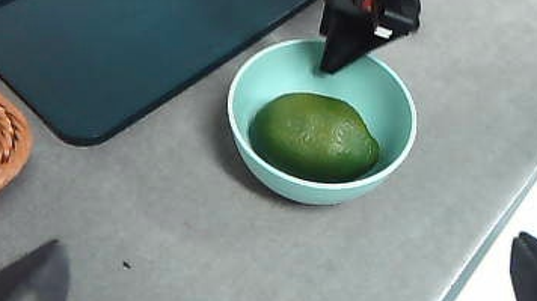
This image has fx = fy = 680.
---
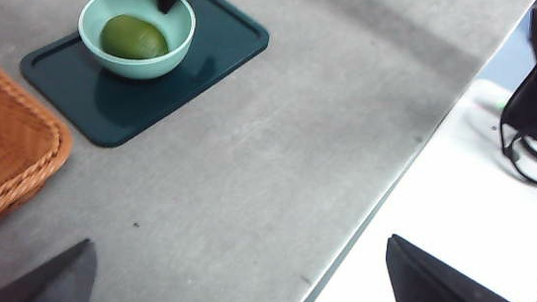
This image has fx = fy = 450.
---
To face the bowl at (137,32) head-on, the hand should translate 0.114m left and 0.010m up.
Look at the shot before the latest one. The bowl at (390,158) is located 0.324m from the end effector's fingertips.
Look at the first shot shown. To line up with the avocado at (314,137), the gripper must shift right.
